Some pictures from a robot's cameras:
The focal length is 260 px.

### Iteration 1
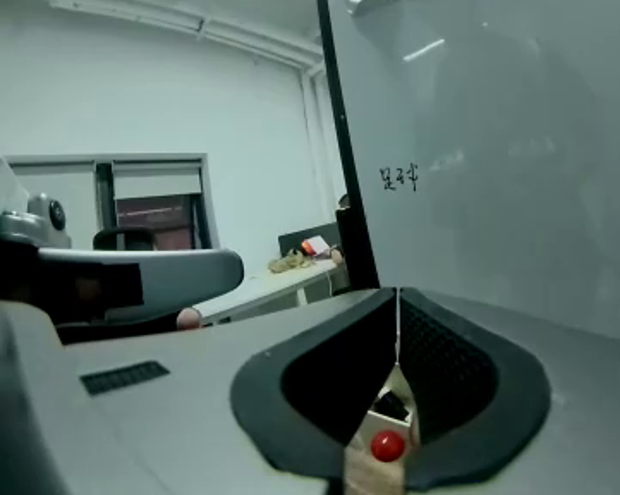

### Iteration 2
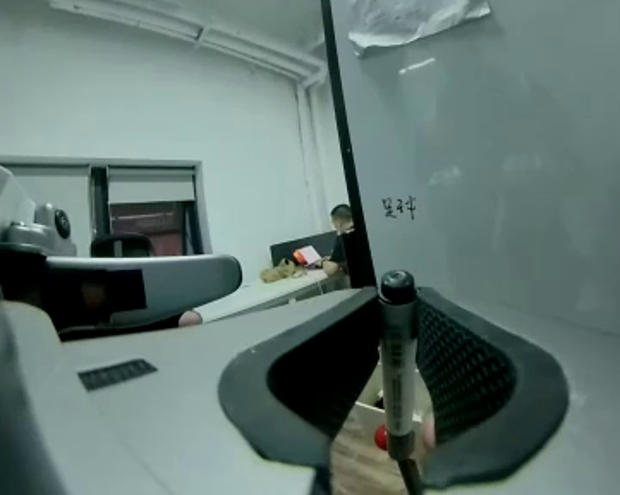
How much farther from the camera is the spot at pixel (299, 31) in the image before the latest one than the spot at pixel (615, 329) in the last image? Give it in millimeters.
2304 mm
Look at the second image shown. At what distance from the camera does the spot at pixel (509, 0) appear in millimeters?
137 mm
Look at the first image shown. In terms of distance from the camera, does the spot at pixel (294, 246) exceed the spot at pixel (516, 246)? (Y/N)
Y
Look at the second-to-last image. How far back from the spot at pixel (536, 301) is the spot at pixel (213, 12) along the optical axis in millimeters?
1459 mm
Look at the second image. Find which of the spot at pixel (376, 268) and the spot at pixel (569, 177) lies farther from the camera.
the spot at pixel (376, 268)
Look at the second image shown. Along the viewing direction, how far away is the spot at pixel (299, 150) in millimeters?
2691 mm
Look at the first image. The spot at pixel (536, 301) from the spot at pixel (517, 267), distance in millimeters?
39 mm
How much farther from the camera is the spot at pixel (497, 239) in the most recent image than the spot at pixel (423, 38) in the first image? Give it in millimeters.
44 mm
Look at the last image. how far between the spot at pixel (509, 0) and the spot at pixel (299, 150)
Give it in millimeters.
2683 mm
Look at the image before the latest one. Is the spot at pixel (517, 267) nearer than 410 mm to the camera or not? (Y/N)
Y
